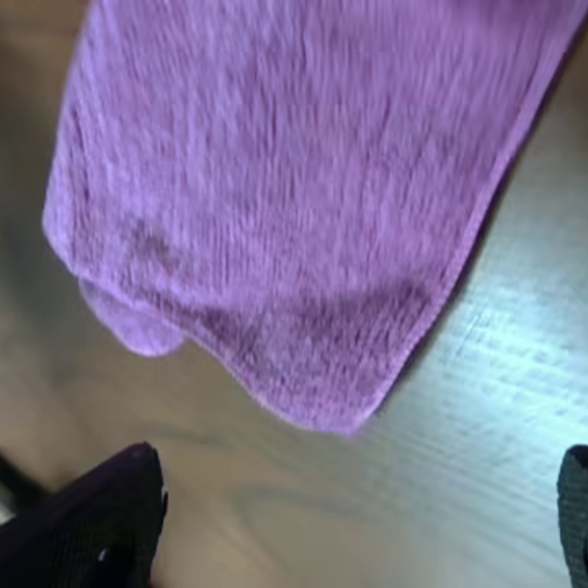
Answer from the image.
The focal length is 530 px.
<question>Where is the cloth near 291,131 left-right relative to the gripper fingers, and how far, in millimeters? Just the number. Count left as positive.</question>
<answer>+20</answer>
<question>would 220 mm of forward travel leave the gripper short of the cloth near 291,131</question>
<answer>no</answer>
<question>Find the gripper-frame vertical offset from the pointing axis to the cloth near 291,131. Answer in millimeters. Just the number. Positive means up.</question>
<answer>+48</answer>
